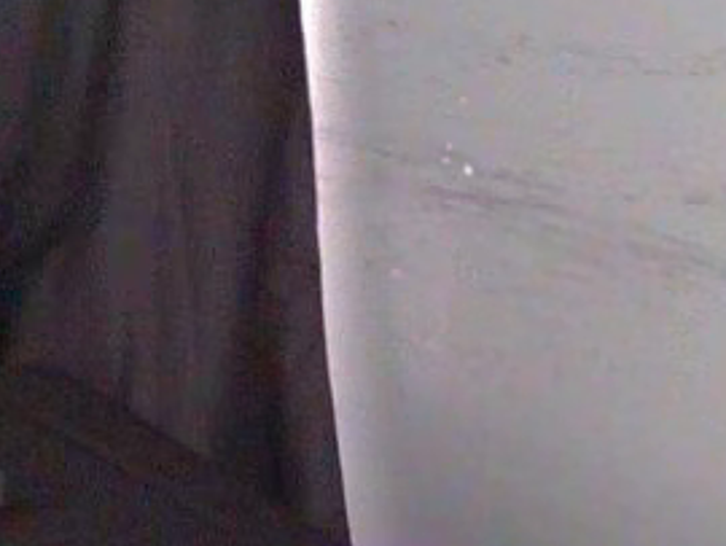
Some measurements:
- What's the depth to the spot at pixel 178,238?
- Approx. 1.013 metres
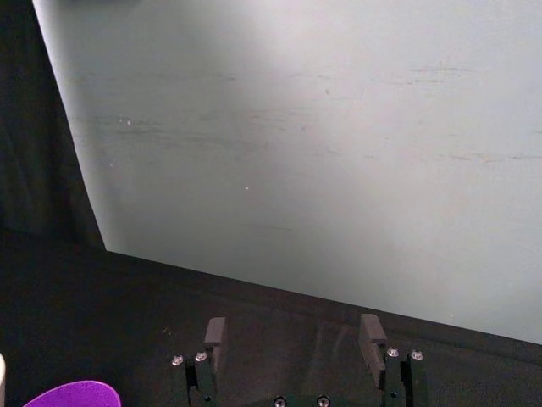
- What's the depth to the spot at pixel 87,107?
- Approx. 0.852 metres
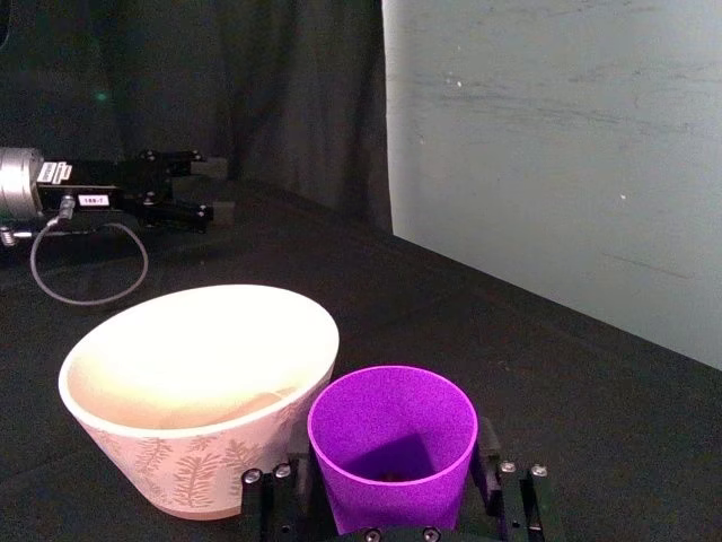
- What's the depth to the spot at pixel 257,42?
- Approx. 0.805 metres
